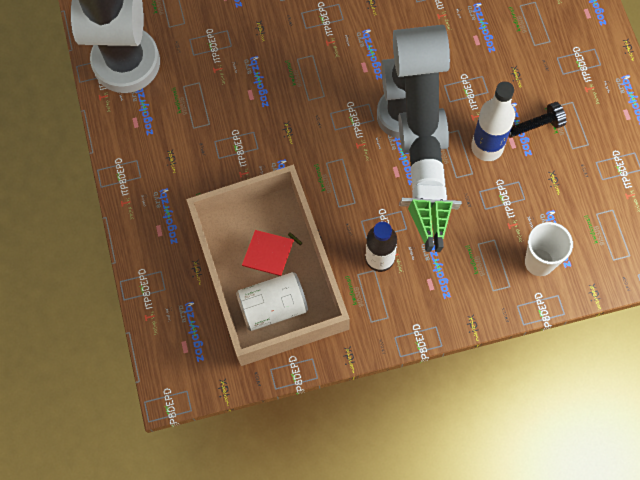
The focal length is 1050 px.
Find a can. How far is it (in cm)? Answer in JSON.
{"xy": [272, 301], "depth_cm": 179.4}
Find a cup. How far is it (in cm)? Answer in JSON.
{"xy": [547, 248], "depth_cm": 187.5}
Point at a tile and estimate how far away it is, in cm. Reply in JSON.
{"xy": [267, 252], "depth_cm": 184.6}
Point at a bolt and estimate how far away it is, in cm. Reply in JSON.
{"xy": [551, 117], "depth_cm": 194.1}
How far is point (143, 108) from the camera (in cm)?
200.2
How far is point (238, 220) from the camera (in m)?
1.921
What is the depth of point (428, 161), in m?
1.754
